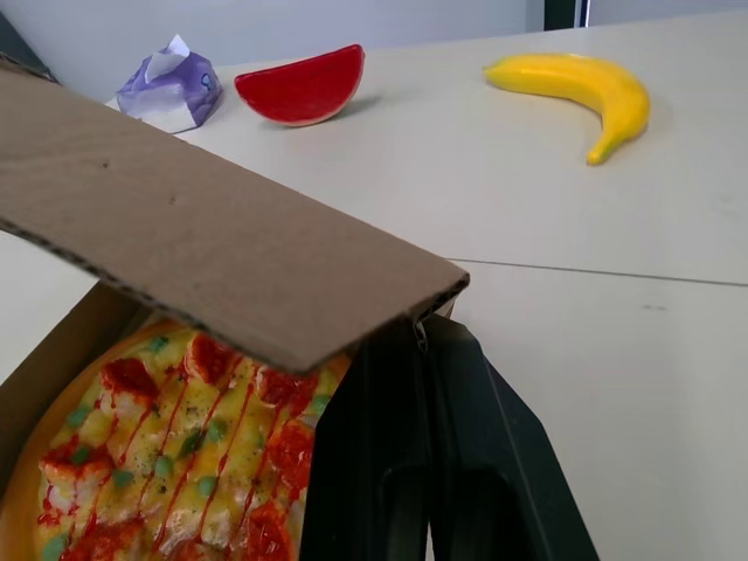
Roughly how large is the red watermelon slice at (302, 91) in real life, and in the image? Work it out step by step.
Real size ≈ 12.6 cm
Edge pixels: (250, 106), (361, 76)
Apparent size = √((361 − 250)² + (106 − 76)²) = 115 px
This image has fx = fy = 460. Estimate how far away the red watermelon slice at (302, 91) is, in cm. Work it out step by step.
Distance = focal length × real size / apparent size = 460 × 12.6 / 115 = 50.4 cm
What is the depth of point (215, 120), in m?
0.593
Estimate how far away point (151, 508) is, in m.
0.210
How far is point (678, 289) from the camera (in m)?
0.256
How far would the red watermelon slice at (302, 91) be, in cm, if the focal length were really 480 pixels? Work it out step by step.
Distance = focal length × real size / apparent size = 480 × 12.6 / 115 = 52.6 cm
